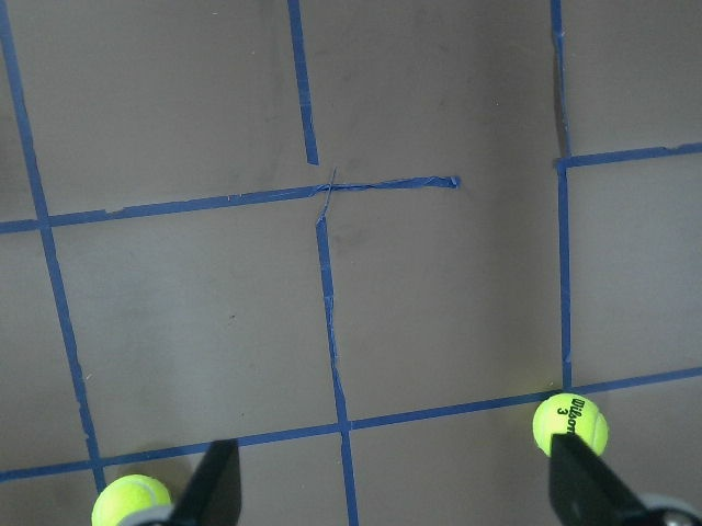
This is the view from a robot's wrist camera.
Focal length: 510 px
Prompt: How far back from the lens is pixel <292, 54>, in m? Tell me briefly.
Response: 0.451 m.

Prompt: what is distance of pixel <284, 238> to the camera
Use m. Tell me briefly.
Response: 0.482 m, roughly.

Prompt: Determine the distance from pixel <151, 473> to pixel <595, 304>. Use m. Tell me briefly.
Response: Roughly 0.486 m.

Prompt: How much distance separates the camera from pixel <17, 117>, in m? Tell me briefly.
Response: Looks like 0.437 m.

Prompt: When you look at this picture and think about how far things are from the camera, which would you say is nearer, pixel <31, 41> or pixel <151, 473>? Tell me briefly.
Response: Pixel <31, 41> is the nearer one.

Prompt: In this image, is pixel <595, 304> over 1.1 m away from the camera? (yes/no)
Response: no

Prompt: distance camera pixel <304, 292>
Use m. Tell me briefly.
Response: Pixel <304, 292> sits about 0.493 m away.

